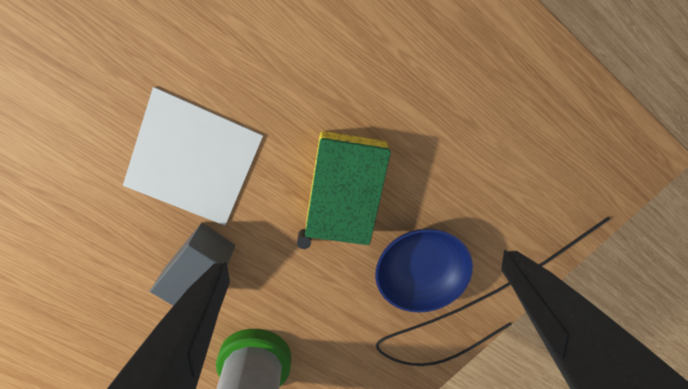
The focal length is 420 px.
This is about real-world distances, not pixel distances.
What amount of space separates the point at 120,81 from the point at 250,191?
158mm

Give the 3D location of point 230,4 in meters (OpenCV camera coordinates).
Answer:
(-0.100, -0.167, 0.368)

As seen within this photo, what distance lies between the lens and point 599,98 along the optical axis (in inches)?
16.26

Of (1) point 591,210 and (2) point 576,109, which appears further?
(1) point 591,210

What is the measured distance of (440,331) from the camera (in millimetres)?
521

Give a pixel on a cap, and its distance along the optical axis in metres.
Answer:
(303,240), 0.442 metres

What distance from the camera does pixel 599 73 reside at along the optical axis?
15.88 inches

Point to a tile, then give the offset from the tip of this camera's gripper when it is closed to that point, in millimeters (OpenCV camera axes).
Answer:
(191,157), offset (-160, -61, 274)

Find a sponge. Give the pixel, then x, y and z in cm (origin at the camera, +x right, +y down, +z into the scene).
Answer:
[346,188], at (0.3, -0.6, 40.6)

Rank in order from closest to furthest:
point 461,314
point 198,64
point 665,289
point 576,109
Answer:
point 198,64
point 576,109
point 461,314
point 665,289

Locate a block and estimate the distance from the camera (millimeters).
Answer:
(191,262), 413 millimeters

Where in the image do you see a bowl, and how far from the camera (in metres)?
(423, 271), 0.480 metres

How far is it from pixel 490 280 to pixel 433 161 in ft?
0.554

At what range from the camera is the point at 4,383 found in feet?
1.729

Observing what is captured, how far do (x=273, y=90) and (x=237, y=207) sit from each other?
131 millimetres

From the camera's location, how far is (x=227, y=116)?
16.00 inches

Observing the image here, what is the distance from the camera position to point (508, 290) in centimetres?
50.0

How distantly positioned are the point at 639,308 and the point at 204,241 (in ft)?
5.346

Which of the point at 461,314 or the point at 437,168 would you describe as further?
the point at 461,314

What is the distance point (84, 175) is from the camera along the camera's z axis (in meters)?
0.424

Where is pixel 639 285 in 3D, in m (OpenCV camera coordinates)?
(1.019, 0.315, 1.442)

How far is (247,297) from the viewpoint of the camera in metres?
0.489
